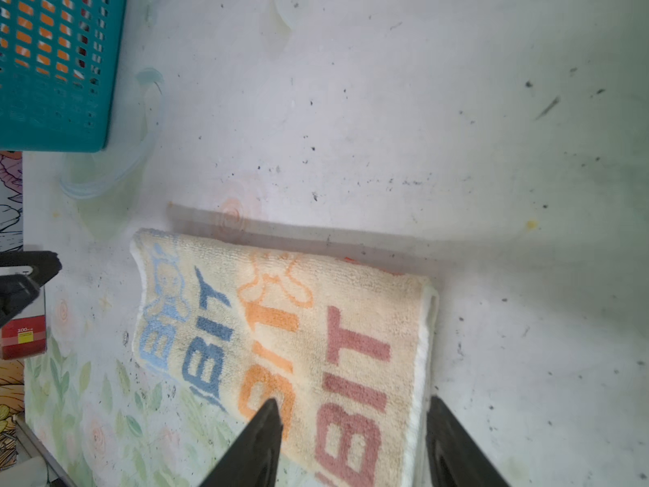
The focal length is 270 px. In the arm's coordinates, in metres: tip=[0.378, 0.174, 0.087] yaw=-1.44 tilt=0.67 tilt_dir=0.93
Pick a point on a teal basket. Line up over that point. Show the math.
Teal basket: pixel (45, 46)
Spot straight below the gripper: (401, 359)
Error right in the image ≈ -0.324 m
Error up in the image ≈ 0.231 m
Image right, in the arm's axes = (cos(yaw), sin(yaw)) = (cos(-1.44), sin(-1.44)) = (0.130, -0.991)
Image up, in the arm's axes = (-sin(yaw), cos(yaw)) = (0.991, 0.130)
Move = error right · image right + error up · image up = -0.324 · (0.130, -0.991) + 0.231 · (0.991, 0.130) = (0.187, 0.351) m
Target = tip + move = (0.378, 0.174) + (0.187, 0.351) = (0.565, 0.525) m
Length of the move = √(0.187² + 0.351²) = 0.398 m
Lined up already (within 0.02 m)? 0.398 ≥ 0.02, so no
